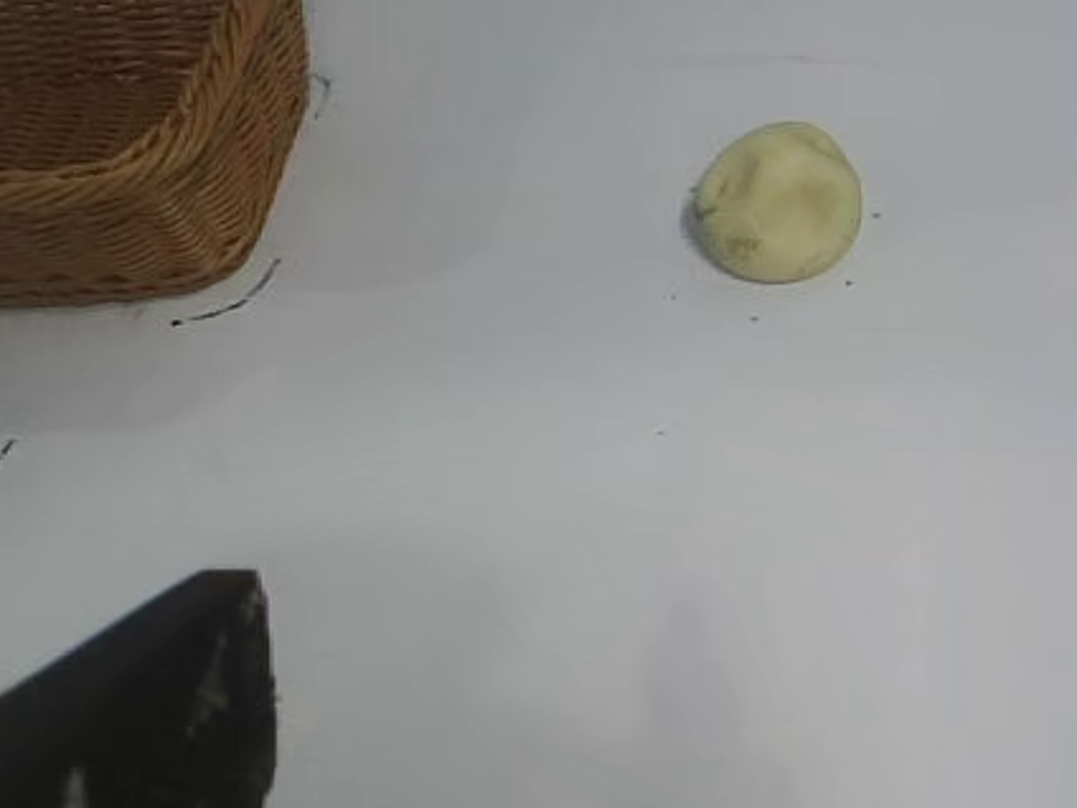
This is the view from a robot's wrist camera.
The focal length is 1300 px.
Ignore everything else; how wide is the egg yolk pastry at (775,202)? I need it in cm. I'd estimate 6.7 cm.
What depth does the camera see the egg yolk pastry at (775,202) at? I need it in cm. 48.0 cm, roughly.
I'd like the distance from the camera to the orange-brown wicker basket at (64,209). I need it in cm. Depth: 44.6 cm.
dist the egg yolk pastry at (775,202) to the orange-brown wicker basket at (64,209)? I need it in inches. I'd say 9.6 in.
